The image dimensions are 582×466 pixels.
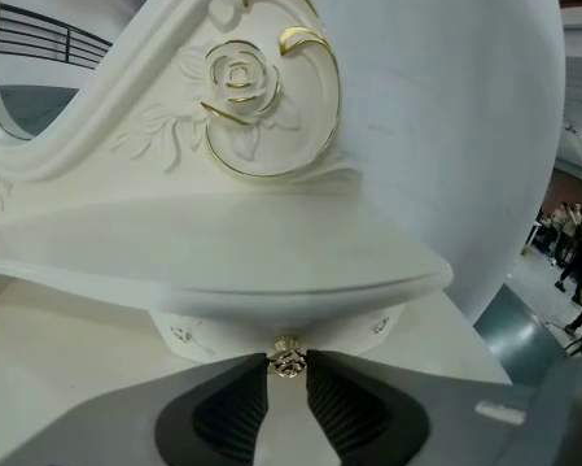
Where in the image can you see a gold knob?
[287,357]

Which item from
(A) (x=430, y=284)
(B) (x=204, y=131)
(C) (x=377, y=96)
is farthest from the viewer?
(C) (x=377, y=96)

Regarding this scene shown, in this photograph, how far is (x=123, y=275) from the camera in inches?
2.77

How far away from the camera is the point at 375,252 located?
0.10 m

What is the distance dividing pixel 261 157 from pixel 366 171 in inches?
5.28

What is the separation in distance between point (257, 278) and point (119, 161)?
200 mm

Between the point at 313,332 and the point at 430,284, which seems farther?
the point at 313,332

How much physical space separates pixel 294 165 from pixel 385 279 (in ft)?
0.44

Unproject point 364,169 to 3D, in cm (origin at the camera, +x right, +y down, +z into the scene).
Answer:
(9.1, -8.0, 23.5)

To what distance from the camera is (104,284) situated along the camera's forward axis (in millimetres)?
67

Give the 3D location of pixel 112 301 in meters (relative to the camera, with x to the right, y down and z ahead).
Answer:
(-0.084, 0.029, 0.067)

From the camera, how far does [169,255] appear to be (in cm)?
8.9

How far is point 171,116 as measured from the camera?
0.492 feet

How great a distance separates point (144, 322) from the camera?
0.14 metres

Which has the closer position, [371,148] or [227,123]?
[227,123]

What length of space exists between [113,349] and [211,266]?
14.9 centimetres

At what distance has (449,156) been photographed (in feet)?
0.78

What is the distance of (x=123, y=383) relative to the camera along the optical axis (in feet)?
0.30
